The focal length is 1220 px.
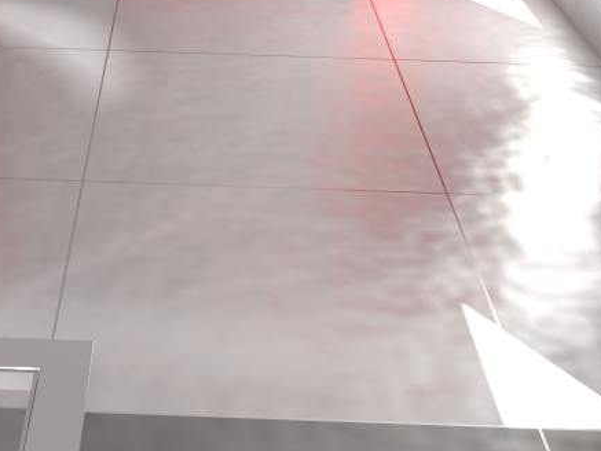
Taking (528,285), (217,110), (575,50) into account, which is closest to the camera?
(528,285)

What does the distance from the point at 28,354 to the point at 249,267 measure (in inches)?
90.0

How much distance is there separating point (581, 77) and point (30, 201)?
3030mm

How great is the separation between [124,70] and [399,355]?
2588 mm

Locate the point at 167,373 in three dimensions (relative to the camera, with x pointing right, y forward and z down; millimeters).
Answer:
(-423, 3885, 465)

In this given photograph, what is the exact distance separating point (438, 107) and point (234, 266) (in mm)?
1823

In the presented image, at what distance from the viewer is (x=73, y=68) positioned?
6.03m

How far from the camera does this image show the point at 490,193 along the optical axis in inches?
203

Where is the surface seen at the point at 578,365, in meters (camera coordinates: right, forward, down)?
(0.89, 4.12, 0.44)

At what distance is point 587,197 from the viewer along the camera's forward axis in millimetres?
5187

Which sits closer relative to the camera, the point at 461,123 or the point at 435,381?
the point at 435,381

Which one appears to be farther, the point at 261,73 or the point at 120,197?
the point at 261,73

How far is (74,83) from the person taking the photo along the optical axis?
5862 mm

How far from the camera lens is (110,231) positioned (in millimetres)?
4632

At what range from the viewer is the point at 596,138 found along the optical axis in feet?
18.8

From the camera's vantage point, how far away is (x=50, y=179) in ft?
16.3

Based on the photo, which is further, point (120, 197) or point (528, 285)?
point (120, 197)

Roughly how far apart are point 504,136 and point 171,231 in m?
1.78

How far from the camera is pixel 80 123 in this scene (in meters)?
5.46

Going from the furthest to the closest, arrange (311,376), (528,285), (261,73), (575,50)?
1. (575,50)
2. (261,73)
3. (528,285)
4. (311,376)

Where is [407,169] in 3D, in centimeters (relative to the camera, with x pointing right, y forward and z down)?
(45, 529, -24)

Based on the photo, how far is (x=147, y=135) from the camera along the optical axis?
17.7 feet

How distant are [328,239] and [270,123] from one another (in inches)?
42.3
